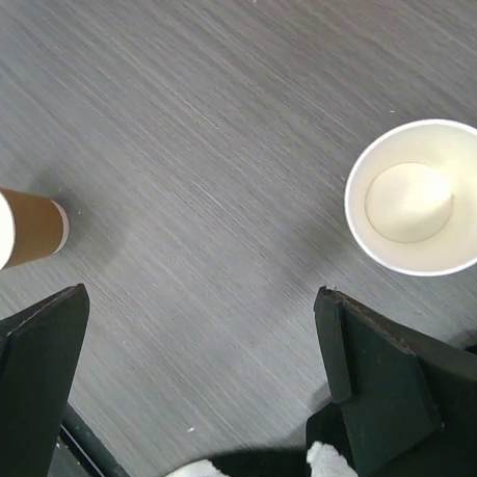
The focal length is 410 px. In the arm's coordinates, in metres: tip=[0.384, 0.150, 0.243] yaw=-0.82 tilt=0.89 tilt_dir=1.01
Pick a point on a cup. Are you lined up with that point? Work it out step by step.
Cup: at (430, 200)
Where the gripper would land if it went straight down: (283, 262)
Gap right in the picture: about 0.113 m
Gap up in the picture: about 0.051 m
Picture right, in the arm's axes = (cos(yaw), sin(yaw)) = (cos(-0.82), sin(-0.82)) = (0.682, -0.731)
Picture up, in the arm's axes = (-sin(yaw), cos(yaw)) = (0.731, 0.682)
Move = gap right * picture right + gap up * picture up = 0.113 * (0.682, -0.731) + 0.051 * (0.731, 0.682) = (0.114, -0.048) m
Goal = tip + move = (0.384, 0.150) + (0.114, -0.048) = (0.498, 0.102) m
Length of the move = sqrt(0.114^2 + (-0.048)^2) = 0.124 m
Lined up (within 0.02 m)? 0.124 >= 0.02, so no
